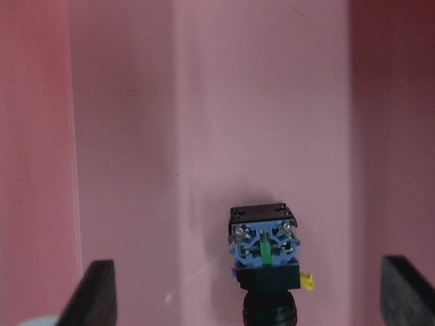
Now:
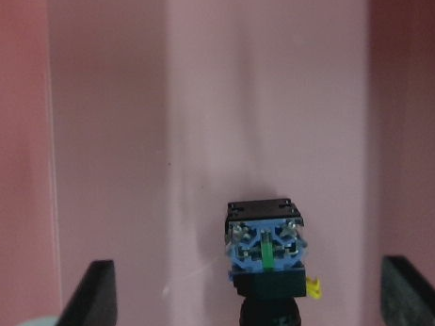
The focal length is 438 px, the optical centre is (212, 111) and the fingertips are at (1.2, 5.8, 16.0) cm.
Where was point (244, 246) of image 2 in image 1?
[245, 245]
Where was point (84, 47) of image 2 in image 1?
[101, 73]
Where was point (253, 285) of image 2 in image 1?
[254, 279]
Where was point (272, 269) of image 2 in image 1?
[270, 265]
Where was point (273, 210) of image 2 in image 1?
[270, 213]
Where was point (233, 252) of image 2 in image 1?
[236, 251]
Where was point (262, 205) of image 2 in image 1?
[260, 209]
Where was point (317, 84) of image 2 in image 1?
[306, 101]
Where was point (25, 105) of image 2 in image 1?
[53, 125]
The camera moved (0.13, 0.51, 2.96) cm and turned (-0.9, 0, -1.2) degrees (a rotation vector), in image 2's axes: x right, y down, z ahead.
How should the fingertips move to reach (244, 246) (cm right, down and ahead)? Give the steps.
Match in image 1: (245, 245)
Lens distortion: small
Corrected for the turn = (245, 245) rotated by (0.9, 0, 1.2) degrees = (242, 238)
Disparity in y = 238 − 246 = -8 px, too small to triangulate
Depth by eye ≈ 19.1 cm
Right of the camera = (x − centre x) × depth ÷ focal length = (244 − 212) × 19.1 ÷ 438 = 1.4 cm
Down from the camera = (y − centre y) × depth ÷ focal length = (246 − 111) × 19.1 ÷ 438 = 5.9 cm
From the fingertips = (right, down, depth) − fingertips = (1.4, 5.9, 19.1) − (1.2, 5.8, 16.0) = (0.2, 0.1, 3.1) cm
Between the fingers? no
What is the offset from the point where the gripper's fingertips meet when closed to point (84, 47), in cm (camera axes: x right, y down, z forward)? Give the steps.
Match in image 1: (101, 73)
Lens distortion: small
Corrected for the turn = (101, 73) rotated by (0.9, 0, 1.2) degrees = (102, 64)
Disparity in x = 102 − 84 = 18 px
Pixels from centre = 102 − 212 = -110 px
Depth = (focal length × move right − pixels from centre × move ahead) ÷ disparity = (438 × 0.13 − (-110) × 2.96) ÷ 18 = (56.94 − (-325.6)) ÷ 18 = 382.54 ÷ 18 = 21.3 cm
Right of the camera = (x − centre x) × depth ÷ focal length = (84 − 212) × 21.3 ÷ 438 = -6.2 cm
Down from the camera = (y − centre y) × depth ÷ focal length = (47 − 111) × 21.3 ÷ 438 = -3.1 cm
From the fingertips = (right, down, depth) − fingertips = (-6.2, -3.1, 21.3) − (1.2, 5.8, 16.0) = (-7.4, -8.9, 5.3) cm
Between the fingers? no
